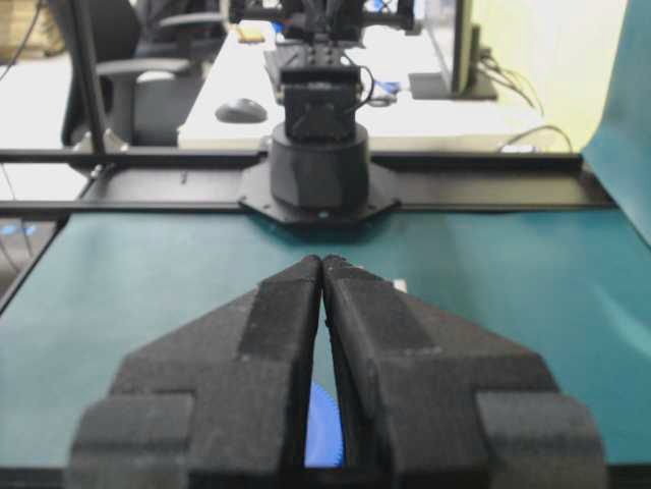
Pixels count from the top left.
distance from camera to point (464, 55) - 41.5 inches.
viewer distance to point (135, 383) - 3.4 inches.
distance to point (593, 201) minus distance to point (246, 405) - 30.5 inches.
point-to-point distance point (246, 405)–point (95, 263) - 26.8 inches.
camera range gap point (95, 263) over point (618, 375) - 6.1 inches.
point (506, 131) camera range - 44.5 inches.
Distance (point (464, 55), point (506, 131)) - 6.2 inches.
